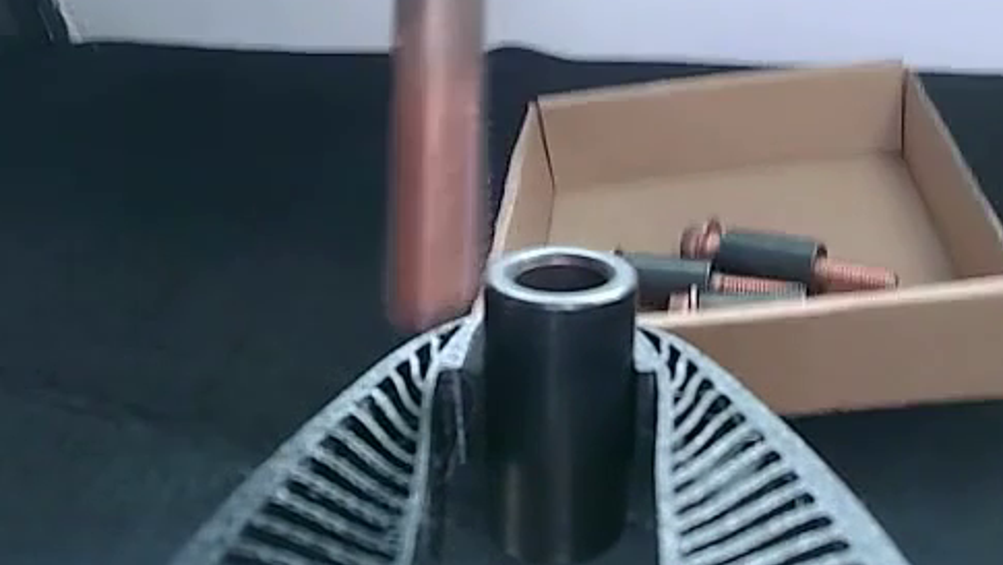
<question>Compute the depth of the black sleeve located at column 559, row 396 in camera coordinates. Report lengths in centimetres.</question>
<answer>11.3 centimetres</answer>
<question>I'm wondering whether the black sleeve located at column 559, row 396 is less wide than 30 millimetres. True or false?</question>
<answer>true</answer>
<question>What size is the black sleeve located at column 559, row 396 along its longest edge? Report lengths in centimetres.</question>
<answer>4.1 centimetres</answer>
